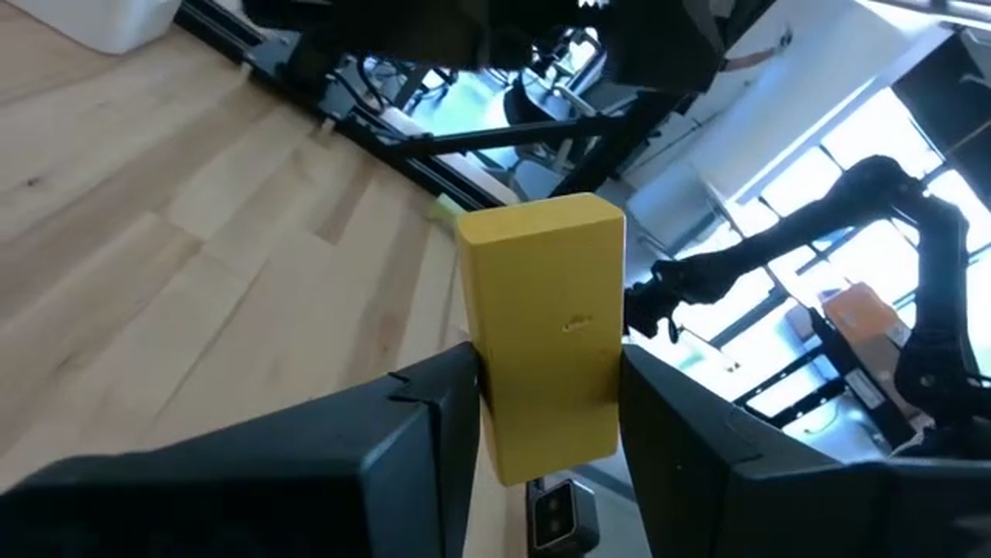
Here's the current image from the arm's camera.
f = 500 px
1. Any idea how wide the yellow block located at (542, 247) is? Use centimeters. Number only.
2.8
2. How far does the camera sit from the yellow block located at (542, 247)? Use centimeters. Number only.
8.5
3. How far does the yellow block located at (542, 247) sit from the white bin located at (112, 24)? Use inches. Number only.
21.6
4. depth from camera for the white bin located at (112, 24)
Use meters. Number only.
0.440
